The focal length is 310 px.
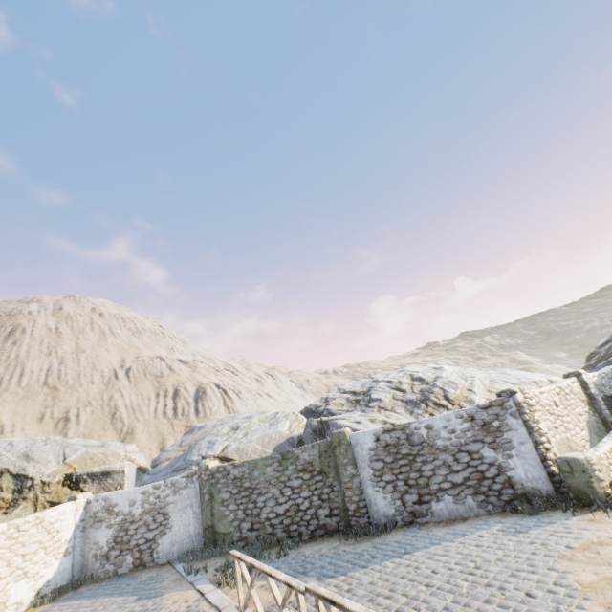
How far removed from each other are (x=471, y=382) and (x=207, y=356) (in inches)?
2640

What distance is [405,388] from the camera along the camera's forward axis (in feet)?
64.7

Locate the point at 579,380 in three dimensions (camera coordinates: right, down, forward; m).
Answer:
(11.63, 3.14, 12.98)

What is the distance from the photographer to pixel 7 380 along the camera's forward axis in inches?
1629

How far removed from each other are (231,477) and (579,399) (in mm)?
14378

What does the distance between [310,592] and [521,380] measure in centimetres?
2210

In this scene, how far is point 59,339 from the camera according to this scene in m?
54.6

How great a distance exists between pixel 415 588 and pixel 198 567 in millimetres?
8271

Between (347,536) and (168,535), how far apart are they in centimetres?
783

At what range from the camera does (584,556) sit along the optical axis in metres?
5.99

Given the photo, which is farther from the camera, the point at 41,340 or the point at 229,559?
the point at 41,340

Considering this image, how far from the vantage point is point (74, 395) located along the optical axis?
136 feet

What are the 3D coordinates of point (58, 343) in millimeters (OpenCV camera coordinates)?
(-43016, 6573, 53250)

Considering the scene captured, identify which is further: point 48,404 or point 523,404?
point 48,404

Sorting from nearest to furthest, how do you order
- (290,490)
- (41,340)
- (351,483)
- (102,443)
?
(351,483) → (290,490) → (102,443) → (41,340)

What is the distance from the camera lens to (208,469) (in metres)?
13.0

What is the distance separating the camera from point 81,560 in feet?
41.6

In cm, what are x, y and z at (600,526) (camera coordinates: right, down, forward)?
(666, 499, 693)

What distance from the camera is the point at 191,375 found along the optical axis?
52.2 meters

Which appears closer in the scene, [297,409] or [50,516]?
[50,516]

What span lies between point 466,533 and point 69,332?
7070 centimetres

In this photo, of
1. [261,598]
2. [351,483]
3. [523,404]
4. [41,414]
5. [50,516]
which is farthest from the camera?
[41,414]

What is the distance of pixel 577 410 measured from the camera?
1171cm
